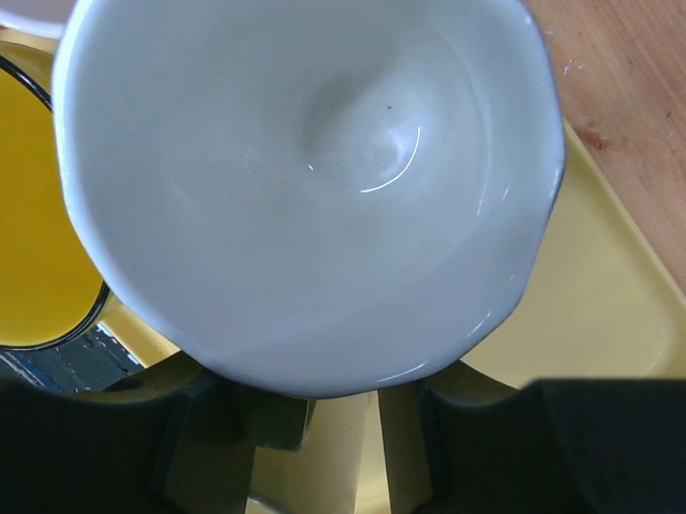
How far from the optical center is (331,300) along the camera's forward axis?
0.089 m

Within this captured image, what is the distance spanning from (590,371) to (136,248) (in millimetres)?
194

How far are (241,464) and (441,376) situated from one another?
2.23 inches

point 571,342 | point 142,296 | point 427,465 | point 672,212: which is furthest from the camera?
point 571,342

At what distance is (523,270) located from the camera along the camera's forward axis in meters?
0.082

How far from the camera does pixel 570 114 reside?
158mm

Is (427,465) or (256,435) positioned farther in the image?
(256,435)

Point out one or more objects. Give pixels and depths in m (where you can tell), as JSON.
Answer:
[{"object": "yellow cup", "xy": [43, 268]}, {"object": "cream cup", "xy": [311, 182], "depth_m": 0.101}]

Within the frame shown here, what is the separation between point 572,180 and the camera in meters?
0.163

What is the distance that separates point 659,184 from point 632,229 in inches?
0.76

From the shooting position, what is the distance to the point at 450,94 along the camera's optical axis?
0.086 meters

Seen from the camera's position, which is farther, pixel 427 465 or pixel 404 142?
pixel 404 142

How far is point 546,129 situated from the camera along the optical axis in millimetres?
78

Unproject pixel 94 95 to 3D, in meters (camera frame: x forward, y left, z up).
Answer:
(0.076, 0.045, 0.029)

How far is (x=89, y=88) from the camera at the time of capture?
0.075 meters

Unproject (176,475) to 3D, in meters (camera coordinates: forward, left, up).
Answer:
(0.064, 0.025, -0.034)

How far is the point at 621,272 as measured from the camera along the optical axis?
171mm

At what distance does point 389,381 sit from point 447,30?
0.068 metres
